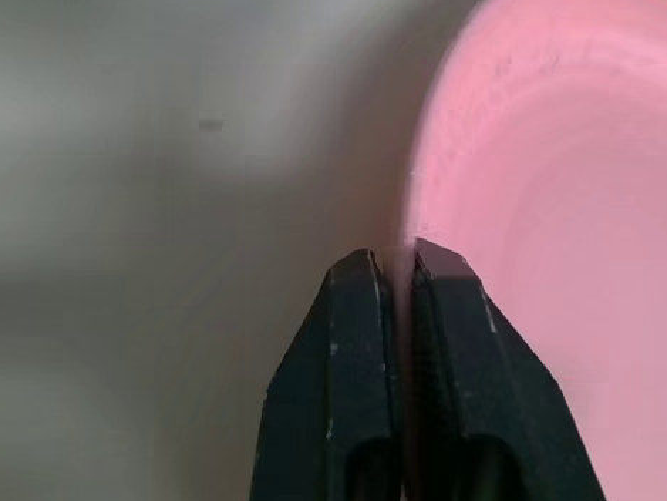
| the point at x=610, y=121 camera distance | 6.1 inches. |
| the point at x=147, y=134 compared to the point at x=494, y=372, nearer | The point at x=494, y=372. |
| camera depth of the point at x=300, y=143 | 4.9 inches. |
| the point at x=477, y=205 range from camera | 4.8 inches. |
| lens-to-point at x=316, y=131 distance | 5.0 inches. |
